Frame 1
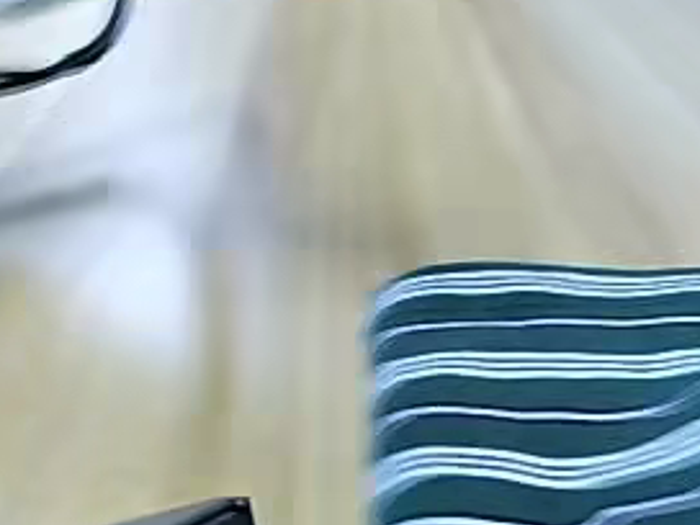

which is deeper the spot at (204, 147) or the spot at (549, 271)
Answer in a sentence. The spot at (204, 147) is further away.
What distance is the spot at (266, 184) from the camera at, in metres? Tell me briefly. 0.336m or so.
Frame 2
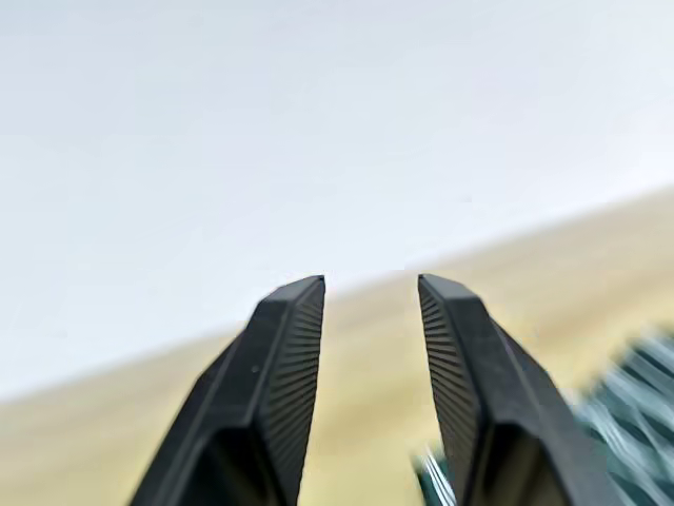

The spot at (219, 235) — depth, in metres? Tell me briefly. Roughly 0.495m.
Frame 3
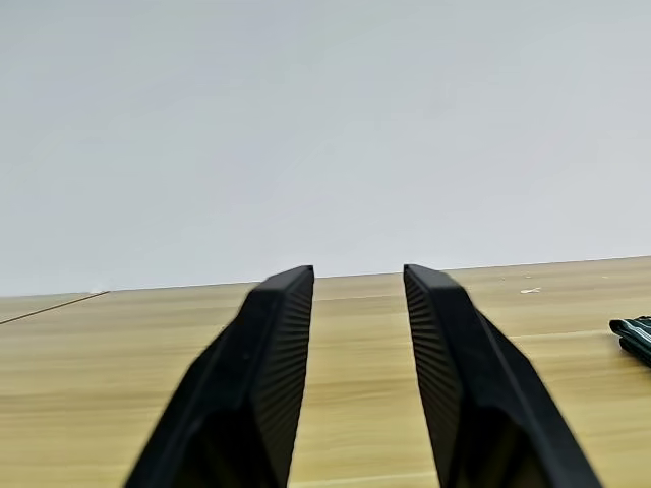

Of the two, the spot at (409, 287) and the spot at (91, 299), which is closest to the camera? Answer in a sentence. Pretty sure it's the spot at (409, 287).
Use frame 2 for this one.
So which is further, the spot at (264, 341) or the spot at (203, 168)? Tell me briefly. the spot at (203, 168)
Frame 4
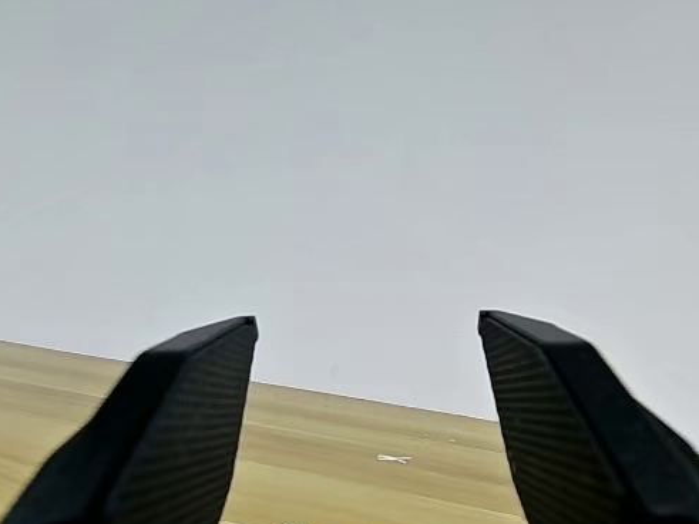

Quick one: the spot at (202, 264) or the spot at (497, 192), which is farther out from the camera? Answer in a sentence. The spot at (202, 264) is deeper.
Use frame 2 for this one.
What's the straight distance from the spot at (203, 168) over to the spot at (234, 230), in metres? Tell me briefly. 0.098m
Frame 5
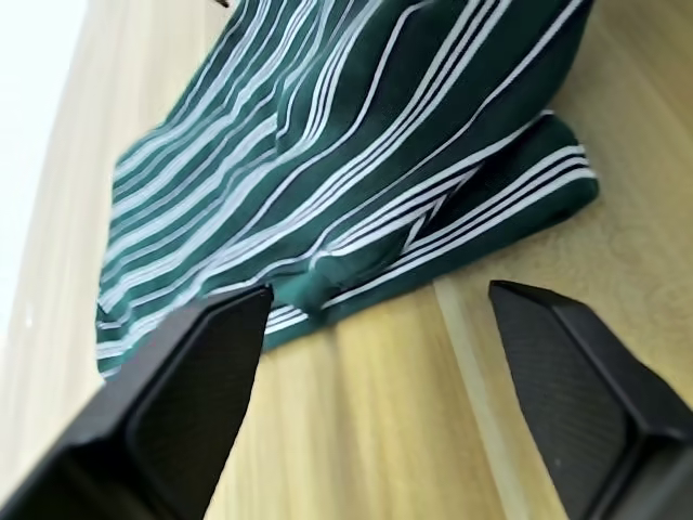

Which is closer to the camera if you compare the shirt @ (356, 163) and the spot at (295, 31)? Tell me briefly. Going with the shirt @ (356, 163).
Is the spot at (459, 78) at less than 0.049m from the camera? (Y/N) N
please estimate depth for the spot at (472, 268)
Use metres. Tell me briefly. Looks like 0.117m.
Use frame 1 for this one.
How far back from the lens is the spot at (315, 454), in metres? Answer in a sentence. It's about 0.200m away.
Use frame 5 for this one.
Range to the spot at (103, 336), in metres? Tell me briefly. 0.244m from the camera.
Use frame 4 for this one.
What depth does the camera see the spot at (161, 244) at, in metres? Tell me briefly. Close to 0.646m.
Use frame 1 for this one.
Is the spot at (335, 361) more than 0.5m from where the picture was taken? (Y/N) N
